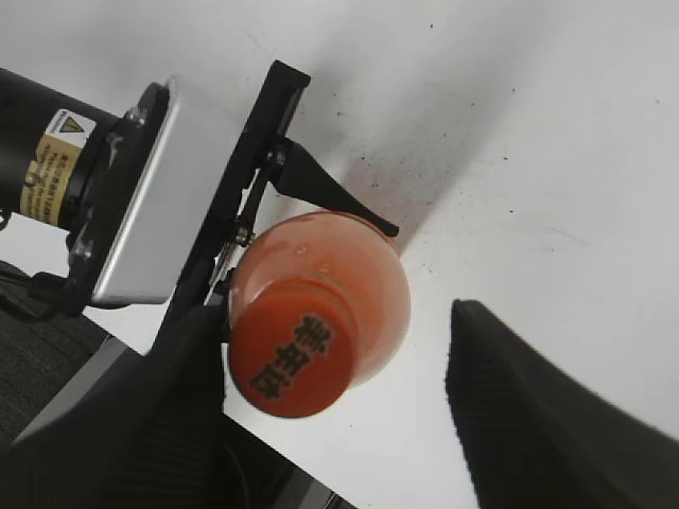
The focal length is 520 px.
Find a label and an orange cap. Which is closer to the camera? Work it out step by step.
Label: at (69, 129), depth: about 20.7 cm
Orange cap: at (291, 345), depth: about 10.9 cm
Comparison: 10.9 < 20.7
Closer to the camera: orange cap
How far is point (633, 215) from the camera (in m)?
0.330
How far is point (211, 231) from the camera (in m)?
0.216
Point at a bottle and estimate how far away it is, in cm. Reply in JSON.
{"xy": [319, 297], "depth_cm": 11.2}
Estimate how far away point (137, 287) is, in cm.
15.7
